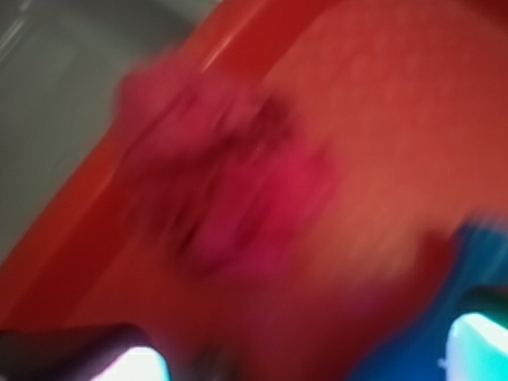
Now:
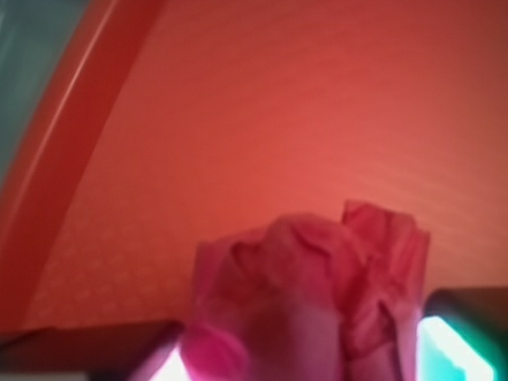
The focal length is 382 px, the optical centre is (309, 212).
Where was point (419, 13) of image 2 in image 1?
out of view
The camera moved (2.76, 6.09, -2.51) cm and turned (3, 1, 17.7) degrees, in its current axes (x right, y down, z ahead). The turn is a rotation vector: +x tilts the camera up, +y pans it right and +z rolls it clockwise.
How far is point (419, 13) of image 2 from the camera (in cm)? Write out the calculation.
In image 1: out of view, so can't triangulate
Estimated depth ≈ 12.8 cm
